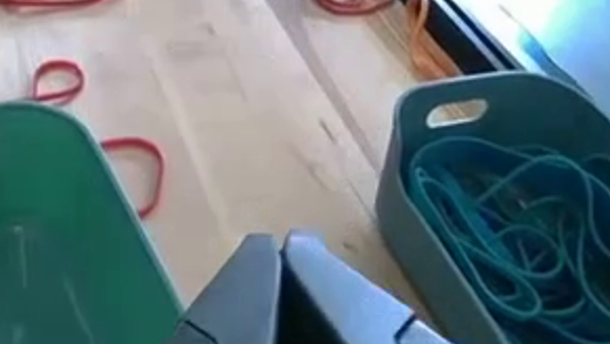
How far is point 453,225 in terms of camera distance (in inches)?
11.66

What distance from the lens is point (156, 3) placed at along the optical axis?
0.397 m

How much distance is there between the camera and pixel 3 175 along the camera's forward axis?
0.245m

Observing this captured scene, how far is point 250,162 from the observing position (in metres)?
0.326

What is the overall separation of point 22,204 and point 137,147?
2.81 inches

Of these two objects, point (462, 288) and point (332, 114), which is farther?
point (332, 114)

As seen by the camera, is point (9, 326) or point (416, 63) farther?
point (416, 63)

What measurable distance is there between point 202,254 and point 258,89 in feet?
0.378

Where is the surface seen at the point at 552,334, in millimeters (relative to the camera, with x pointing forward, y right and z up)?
(270, 91, -61)

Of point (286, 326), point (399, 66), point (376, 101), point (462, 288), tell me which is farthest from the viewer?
point (399, 66)

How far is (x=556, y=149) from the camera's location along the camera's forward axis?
1.085 ft

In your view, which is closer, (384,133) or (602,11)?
(384,133)

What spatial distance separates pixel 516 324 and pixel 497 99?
4.12 inches

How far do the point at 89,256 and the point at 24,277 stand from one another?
0.027 m

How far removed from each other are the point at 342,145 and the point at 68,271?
0.155m

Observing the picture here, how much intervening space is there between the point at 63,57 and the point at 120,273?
6.50 inches

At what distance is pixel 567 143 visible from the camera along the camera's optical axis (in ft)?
1.078

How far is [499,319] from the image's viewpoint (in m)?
0.273

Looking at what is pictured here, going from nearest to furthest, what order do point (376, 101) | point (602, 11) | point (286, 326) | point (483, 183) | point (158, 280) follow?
1. point (286, 326)
2. point (158, 280)
3. point (483, 183)
4. point (376, 101)
5. point (602, 11)

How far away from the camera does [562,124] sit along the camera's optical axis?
12.89 inches

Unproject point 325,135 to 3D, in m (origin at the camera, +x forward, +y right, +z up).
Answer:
(0.353, 0.009, 0.019)

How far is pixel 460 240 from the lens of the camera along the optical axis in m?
0.289

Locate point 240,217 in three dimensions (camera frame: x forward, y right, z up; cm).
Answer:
(30.3, -3.0, -2.0)
